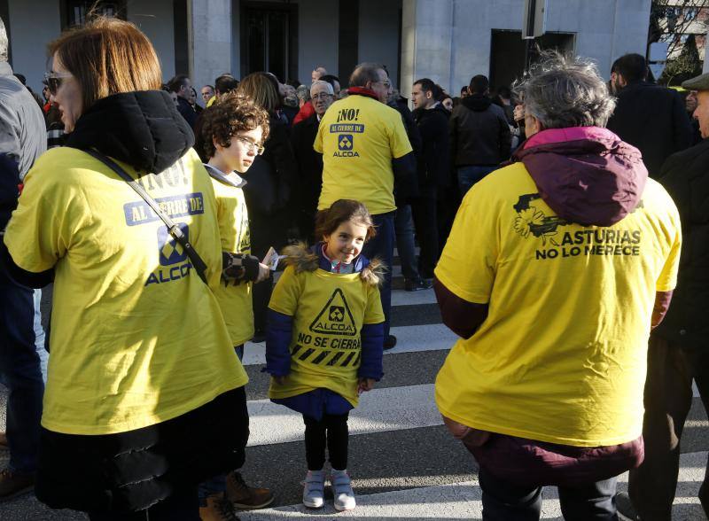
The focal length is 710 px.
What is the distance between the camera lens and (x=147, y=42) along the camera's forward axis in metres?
2.08

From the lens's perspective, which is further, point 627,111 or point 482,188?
point 627,111

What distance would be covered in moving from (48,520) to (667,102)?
5.29 meters

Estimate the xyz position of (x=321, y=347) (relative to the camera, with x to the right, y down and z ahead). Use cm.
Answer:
(-15, 39, 315)

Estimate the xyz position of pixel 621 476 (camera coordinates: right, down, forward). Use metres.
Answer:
(1.38, 1.11, 3.68)

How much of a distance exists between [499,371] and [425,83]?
5854 millimetres

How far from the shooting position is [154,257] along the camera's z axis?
6.68 feet

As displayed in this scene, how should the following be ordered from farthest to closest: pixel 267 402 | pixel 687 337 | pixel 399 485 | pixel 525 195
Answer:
pixel 267 402 > pixel 399 485 > pixel 687 337 > pixel 525 195

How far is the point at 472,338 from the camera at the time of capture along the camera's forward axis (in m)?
2.23

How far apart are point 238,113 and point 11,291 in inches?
50.8

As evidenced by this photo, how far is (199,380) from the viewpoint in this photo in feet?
7.09

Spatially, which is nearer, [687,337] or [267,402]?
[687,337]

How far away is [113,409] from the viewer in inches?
78.7

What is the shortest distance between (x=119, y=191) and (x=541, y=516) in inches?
95.0

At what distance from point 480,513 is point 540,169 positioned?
1.93m

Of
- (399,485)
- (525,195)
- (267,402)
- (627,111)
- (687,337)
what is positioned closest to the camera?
(525,195)

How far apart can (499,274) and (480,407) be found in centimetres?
42

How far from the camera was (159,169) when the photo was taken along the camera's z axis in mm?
2033

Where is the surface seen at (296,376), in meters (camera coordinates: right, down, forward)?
(-0.26, 0.51, 3.14)

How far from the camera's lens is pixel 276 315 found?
3121mm

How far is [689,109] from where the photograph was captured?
8039 millimetres

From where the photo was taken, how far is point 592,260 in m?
2.02

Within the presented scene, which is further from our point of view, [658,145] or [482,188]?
[658,145]
